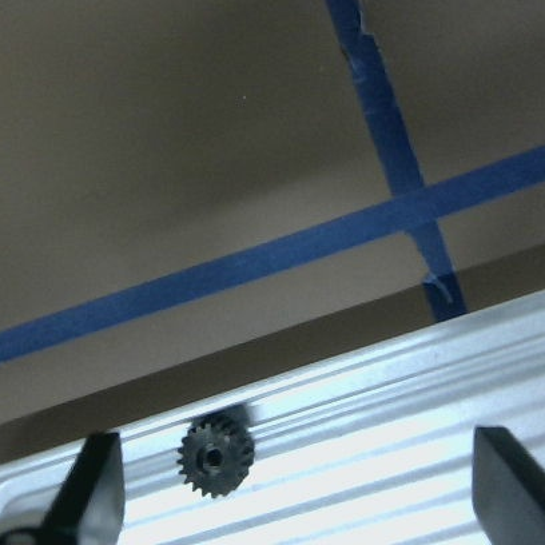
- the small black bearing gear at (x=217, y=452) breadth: 21 mm.
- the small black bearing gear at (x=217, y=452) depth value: 184 mm.
